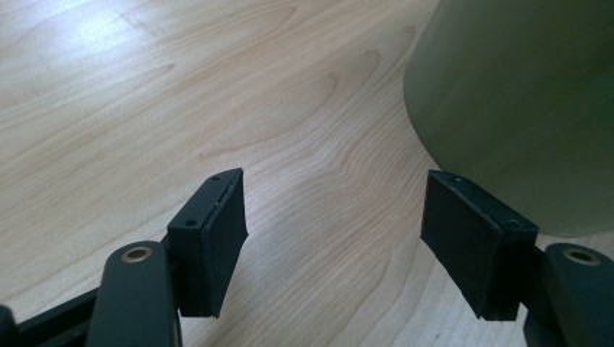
Any idea how far the bin wall seen at (x=522, y=109) is from the surface at (x=28, y=175)? Round it.
Somewhere around 21 cm.
Give the depth of the bin wall seen at (x=522, y=109) relative to the camera. Round it.
Looks like 13 cm.
How much more distant than the surface at (x=28, y=175) is the surface at (x=312, y=19)? Round it.
Roughly 9 cm.
Where along the depth axis is the surface at (x=146, y=116), counting from the camera? Round it.
Somewhere near 15 cm.
Give me the depth of the surface at (x=160, y=288). Round it.
About 6 cm.
What is the true 3D distance from the surface at (x=160, y=288) to the surface at (x=312, y=19)? Round it.
approx 21 cm
Relative to the camera, is the surface at (x=425, y=169) farther off than the surface at (x=177, y=204)? Write 1 for yes and 0 for no.
1
Find the real distance, not the image one, between the surface at (x=177, y=204) and the surface at (x=280, y=99). Round it.
I'd say 8 cm.
